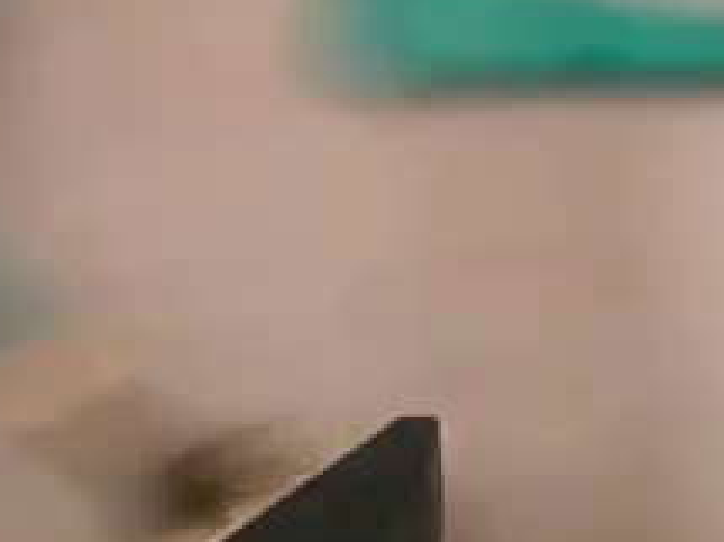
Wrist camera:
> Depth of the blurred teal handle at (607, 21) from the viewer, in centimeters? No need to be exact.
16 cm
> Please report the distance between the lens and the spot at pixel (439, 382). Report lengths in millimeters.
152 mm
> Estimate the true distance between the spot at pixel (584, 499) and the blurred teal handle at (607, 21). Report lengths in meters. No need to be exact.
0.07 m
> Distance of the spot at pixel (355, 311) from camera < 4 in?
no
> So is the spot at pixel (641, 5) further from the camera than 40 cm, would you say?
no
